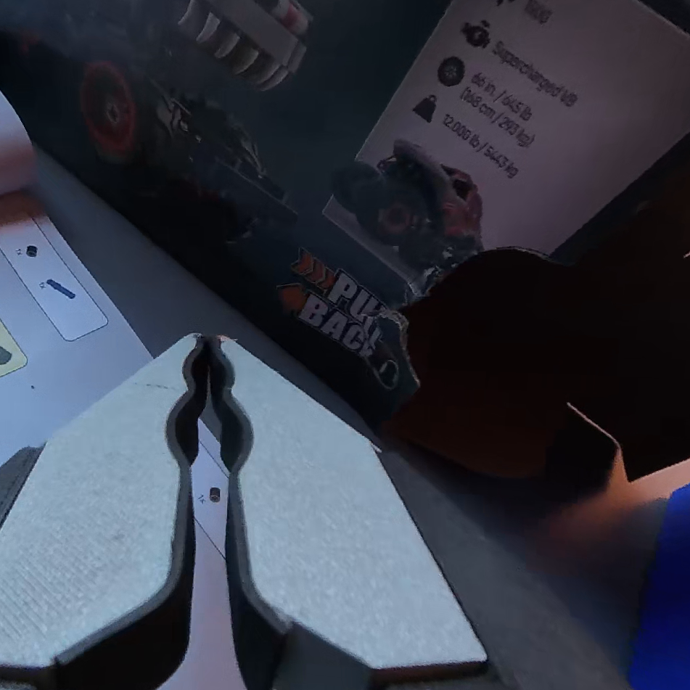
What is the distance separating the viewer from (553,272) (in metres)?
0.252

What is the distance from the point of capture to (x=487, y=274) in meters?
0.180

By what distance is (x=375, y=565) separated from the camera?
0.077 metres

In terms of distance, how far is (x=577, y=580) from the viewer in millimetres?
229

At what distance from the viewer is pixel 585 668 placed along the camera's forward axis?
0.227ft

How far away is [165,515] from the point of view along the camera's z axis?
0.255ft

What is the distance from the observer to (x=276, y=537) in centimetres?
7.8

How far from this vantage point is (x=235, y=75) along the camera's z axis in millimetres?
169

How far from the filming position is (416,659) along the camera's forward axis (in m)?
0.066
